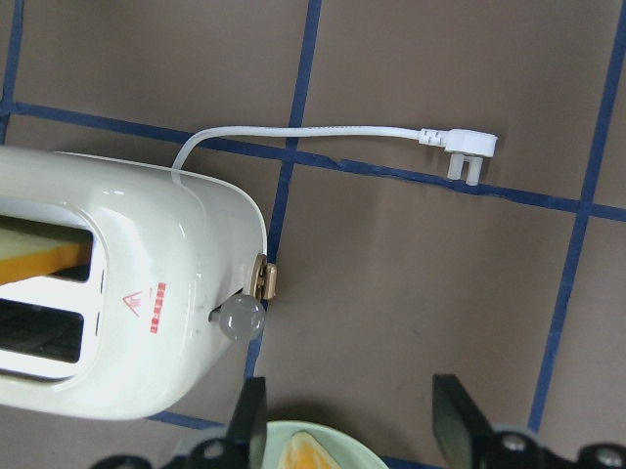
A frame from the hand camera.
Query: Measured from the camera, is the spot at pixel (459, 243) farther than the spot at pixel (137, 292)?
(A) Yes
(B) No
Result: (A)
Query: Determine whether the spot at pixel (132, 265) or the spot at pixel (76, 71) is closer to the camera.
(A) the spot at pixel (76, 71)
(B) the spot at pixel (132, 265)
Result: (B)
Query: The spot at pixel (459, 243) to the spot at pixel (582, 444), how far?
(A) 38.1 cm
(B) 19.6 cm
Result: (B)
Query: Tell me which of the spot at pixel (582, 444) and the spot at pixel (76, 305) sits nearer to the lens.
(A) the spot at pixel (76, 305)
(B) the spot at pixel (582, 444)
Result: (A)
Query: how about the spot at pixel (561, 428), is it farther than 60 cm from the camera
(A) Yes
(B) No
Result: (B)
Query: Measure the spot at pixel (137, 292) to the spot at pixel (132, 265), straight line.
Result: 1.3 cm.
